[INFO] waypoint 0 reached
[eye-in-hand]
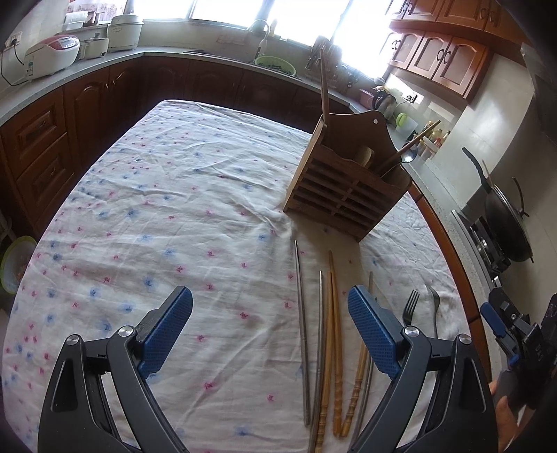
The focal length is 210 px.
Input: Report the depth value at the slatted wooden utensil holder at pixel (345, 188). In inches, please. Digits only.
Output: 10.7
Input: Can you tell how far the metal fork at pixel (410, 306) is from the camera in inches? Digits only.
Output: 10.8
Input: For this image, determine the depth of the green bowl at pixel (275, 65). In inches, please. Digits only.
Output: 50.0
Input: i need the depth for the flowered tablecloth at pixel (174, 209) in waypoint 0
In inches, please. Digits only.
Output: 9.8
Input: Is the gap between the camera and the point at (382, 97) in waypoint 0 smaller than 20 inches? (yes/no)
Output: No.
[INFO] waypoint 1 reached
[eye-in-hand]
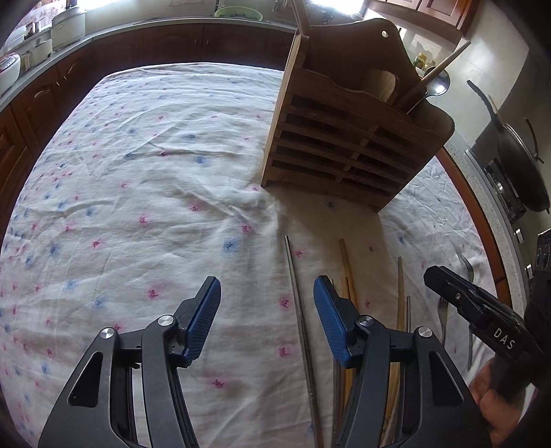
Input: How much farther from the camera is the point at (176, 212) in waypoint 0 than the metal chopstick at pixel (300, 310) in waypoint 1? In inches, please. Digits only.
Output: 4.0
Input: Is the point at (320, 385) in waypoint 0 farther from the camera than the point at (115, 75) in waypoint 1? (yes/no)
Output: No.
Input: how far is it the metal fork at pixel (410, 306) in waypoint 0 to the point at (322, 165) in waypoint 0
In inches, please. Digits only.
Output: 10.3
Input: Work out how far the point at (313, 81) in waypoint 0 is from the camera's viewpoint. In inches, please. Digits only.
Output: 52.6
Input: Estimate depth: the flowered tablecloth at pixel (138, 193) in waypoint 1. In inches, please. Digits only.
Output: 6.5
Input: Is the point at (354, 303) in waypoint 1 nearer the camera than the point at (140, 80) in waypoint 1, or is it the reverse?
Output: point at (354, 303) in waypoint 1
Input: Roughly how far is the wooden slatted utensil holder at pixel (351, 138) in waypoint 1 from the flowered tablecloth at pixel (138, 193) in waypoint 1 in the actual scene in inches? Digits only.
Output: 7.3
